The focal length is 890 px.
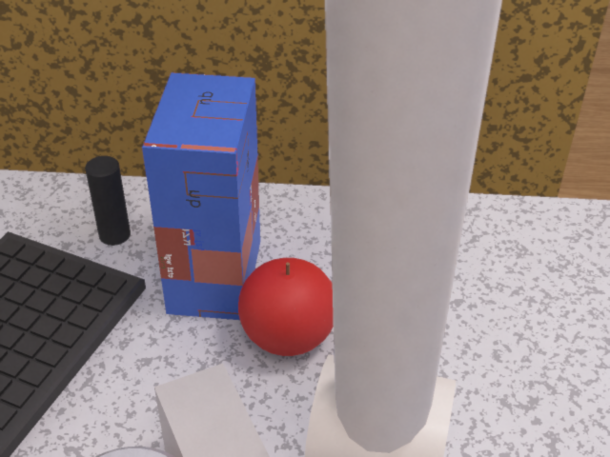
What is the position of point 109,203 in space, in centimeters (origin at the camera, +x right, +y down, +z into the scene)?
(-15.4, -2.0, 69.9)

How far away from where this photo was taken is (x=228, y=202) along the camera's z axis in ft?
1.941

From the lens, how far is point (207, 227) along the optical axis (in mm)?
609

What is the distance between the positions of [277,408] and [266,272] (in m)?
0.094

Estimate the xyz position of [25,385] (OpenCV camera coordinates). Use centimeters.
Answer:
(-19.0, 10.7, 60.4)

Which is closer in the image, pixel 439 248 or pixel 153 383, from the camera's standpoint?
pixel 439 248

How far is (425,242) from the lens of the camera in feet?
0.977

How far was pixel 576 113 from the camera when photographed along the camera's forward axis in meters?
0.984

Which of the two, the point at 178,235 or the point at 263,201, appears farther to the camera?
the point at 263,201

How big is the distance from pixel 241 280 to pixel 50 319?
0.143 m

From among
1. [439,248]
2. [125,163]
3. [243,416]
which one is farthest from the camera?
[125,163]

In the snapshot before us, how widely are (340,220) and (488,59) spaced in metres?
0.082

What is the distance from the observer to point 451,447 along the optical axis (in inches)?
23.27

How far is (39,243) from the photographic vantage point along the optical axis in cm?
71.2

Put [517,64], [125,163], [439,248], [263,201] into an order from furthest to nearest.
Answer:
[125,163], [517,64], [263,201], [439,248]

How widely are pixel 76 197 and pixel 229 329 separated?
0.208m

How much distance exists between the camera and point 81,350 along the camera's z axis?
63.1 centimetres

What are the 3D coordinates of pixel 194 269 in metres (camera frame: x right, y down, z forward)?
(-0.079, 0.030, 0.639)

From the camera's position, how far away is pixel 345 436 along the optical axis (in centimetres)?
44.0

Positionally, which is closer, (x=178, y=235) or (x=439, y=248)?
(x=439, y=248)

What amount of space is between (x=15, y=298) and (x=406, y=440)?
1.169 feet

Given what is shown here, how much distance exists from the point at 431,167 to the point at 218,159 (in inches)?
12.46

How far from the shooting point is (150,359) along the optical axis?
643mm
